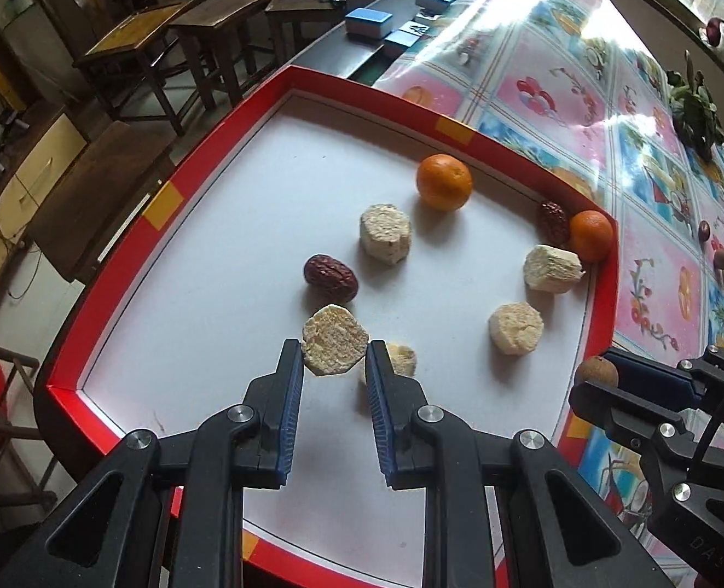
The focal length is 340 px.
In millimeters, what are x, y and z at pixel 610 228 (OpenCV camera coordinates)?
(168, -40, 178)

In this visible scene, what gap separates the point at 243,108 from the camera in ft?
0.59

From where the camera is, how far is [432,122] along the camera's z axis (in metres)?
0.20

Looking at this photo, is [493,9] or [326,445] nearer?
[326,445]

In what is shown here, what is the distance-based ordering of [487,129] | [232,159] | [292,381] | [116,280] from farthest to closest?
[487,129]
[232,159]
[116,280]
[292,381]

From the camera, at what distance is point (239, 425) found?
0.07 metres

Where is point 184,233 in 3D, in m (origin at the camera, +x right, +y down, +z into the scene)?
(-0.104, -0.035, 0.177)

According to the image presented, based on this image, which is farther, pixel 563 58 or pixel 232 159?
pixel 563 58

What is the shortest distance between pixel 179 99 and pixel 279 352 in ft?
5.37

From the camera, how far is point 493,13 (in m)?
0.24

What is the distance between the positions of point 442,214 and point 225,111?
1.37 metres

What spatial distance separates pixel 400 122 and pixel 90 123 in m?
1.70

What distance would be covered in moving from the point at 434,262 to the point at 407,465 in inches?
5.13

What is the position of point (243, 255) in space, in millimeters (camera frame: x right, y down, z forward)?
(-65, -21, 176)

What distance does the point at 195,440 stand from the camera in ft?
0.22

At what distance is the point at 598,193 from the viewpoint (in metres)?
0.23

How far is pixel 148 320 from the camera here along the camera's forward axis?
16.0 cm

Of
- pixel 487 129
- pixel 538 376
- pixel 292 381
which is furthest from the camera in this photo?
pixel 487 129

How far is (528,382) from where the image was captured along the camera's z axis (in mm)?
169

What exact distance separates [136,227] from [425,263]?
159 millimetres

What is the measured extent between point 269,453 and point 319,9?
45.79 inches

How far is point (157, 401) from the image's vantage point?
14.8 centimetres

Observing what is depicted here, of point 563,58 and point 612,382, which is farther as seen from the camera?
point 563,58
